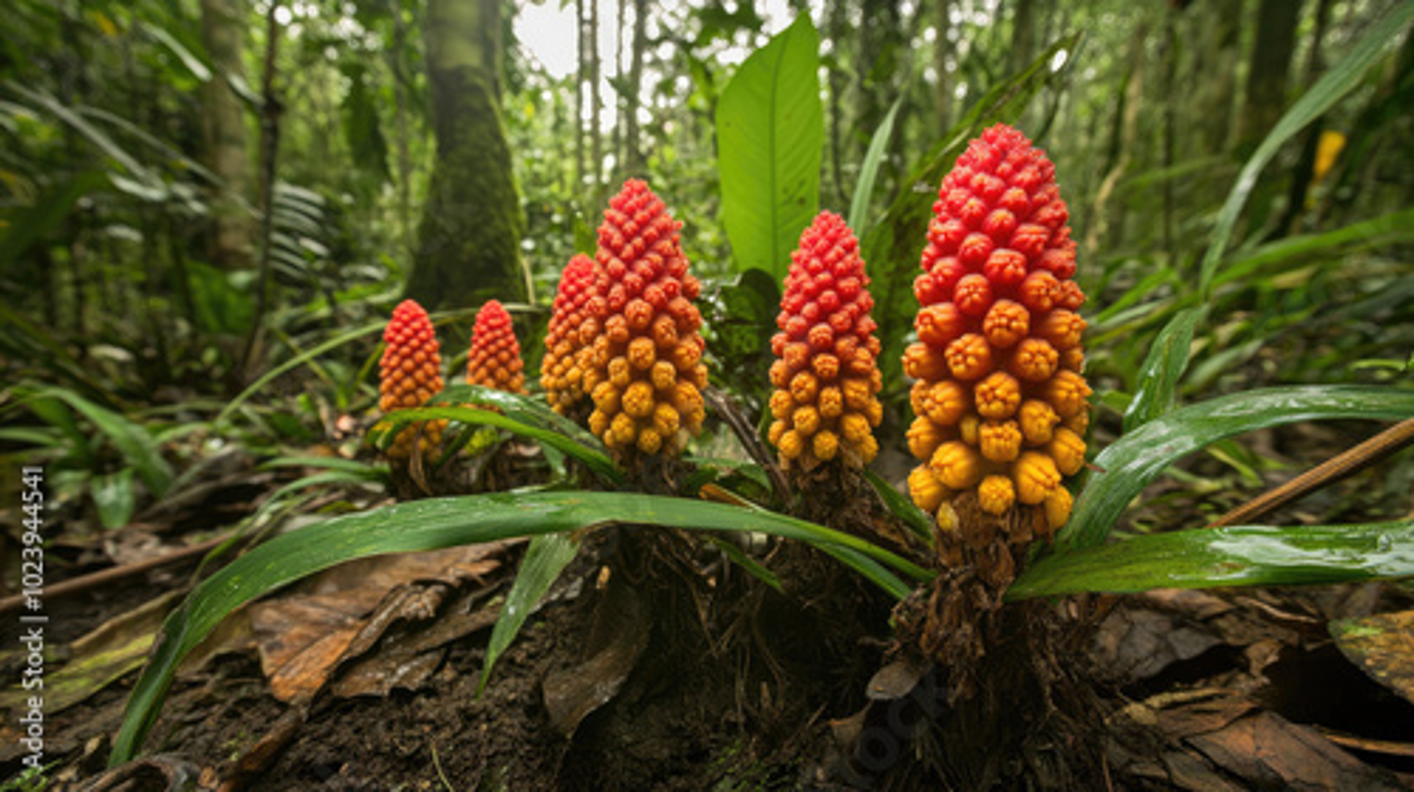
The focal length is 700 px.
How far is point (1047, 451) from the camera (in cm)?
19.9
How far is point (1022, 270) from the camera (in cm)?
19.0
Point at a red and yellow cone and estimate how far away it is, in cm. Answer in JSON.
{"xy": [999, 338], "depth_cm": 18.9}
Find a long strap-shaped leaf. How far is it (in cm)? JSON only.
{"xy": [451, 533], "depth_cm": 18.2}
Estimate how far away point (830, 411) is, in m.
0.237
